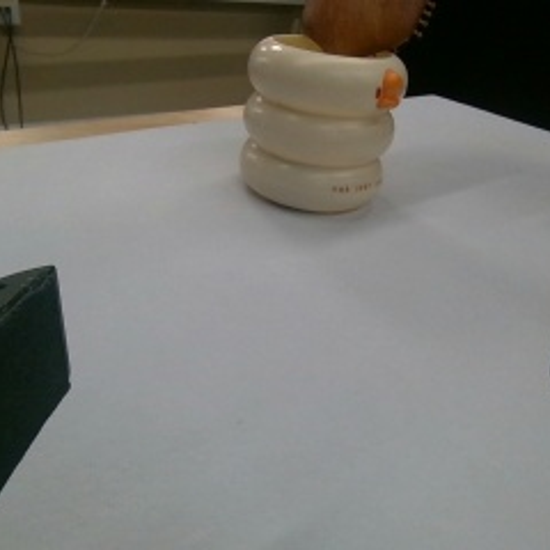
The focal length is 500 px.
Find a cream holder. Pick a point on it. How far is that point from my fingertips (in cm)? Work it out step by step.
Where the fingertips would meet: pixel (301, 284), depth ≈ 11.2 cm
Cream holder: pixel (319, 122), depth ≈ 30.5 cm
Ahead = object depth - fingertip depth = 30.5 - 11.2 = 19.3 cm
Right of the fingertips ≈ 2.9 cm
Down from the fingertips ≈ -9.6 cm
Total distance = √(ahead² + right² + down²) = √(19.3² + 2.9² + (-9.6)²) = 21.7 cm
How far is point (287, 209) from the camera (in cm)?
34.2
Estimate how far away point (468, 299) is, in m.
0.273
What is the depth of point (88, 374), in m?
0.200
